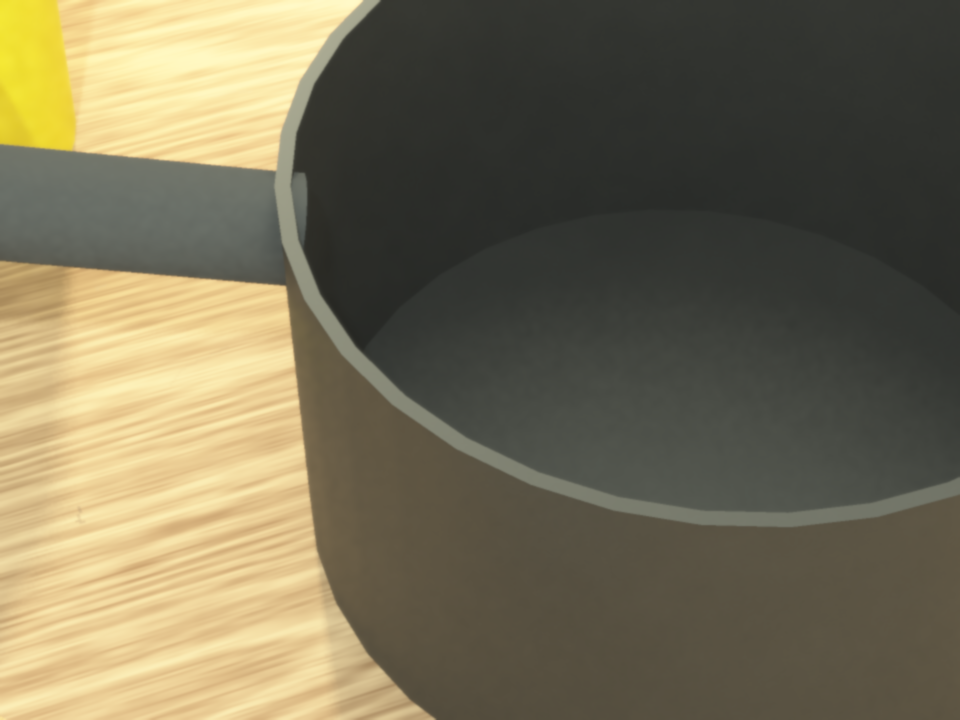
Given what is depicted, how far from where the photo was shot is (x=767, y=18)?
1.766ft

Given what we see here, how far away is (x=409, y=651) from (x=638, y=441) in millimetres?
83

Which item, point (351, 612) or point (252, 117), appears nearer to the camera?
point (351, 612)

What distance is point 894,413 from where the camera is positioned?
1.780ft

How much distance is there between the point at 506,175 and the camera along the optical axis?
1.841 ft

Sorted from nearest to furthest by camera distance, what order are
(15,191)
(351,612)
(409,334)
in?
1. (15,191)
2. (351,612)
3. (409,334)

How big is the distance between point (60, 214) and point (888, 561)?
0.531 ft

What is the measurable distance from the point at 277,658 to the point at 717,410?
0.11m

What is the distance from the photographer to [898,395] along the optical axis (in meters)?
0.55

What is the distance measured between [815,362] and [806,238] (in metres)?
0.04

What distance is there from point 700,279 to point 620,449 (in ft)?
0.18

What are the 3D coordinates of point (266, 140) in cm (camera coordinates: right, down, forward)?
(-5.3, -5.4, 60.4)

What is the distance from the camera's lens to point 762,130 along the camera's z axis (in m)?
0.56

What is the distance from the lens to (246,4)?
0.64 m

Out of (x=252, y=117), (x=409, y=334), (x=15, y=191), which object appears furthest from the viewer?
(x=252, y=117)

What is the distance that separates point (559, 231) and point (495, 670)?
14.7 centimetres

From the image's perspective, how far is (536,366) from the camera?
0.55 metres

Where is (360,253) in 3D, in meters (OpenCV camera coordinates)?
(-0.026, -0.023, 0.532)

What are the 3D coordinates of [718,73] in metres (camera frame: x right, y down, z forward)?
(0.054, -0.065, 0.552)

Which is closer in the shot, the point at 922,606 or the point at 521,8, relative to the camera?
the point at 922,606

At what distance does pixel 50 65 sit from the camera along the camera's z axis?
573 millimetres

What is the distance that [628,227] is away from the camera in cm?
58.0
